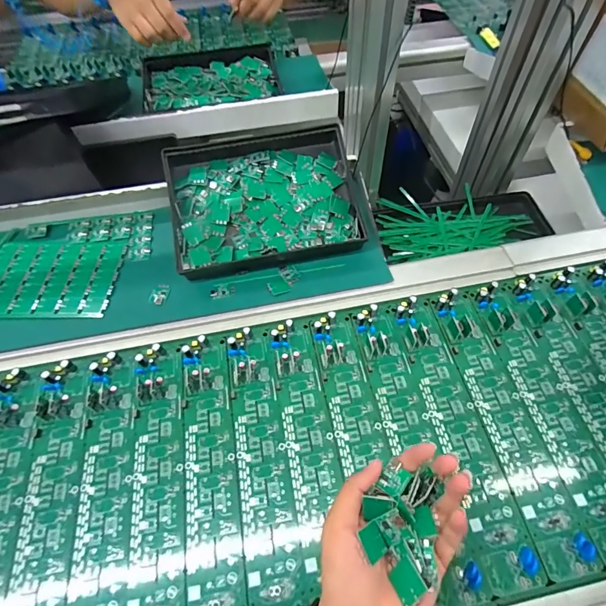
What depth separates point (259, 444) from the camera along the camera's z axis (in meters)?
0.39

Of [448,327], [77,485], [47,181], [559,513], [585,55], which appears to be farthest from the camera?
[47,181]

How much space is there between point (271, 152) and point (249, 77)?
0.885ft

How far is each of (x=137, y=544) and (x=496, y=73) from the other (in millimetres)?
779

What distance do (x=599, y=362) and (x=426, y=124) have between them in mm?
667

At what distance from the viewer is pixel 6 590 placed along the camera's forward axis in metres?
0.34

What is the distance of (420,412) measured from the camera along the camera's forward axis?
0.40m

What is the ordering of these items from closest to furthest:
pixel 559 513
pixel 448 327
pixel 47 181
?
pixel 559 513, pixel 448 327, pixel 47 181

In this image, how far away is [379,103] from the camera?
1.642 ft

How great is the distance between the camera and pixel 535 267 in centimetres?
47.9

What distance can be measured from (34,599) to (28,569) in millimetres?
24

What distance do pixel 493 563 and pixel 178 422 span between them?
31.0 centimetres

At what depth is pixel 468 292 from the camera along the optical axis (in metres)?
0.47

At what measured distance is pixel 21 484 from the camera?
384 millimetres

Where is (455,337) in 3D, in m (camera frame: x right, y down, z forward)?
(0.170, 0.038, 0.442)

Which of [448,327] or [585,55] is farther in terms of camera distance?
[585,55]

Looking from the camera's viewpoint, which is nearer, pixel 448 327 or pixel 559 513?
pixel 559 513

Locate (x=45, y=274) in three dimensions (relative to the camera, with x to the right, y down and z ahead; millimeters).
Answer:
(-322, -36, 504)

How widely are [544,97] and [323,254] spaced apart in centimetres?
38.9

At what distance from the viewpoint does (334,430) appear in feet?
1.29

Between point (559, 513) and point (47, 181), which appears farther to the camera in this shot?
point (47, 181)

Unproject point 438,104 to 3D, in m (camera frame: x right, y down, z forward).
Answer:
(0.307, -0.448, 0.879)

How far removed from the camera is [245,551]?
0.34 metres
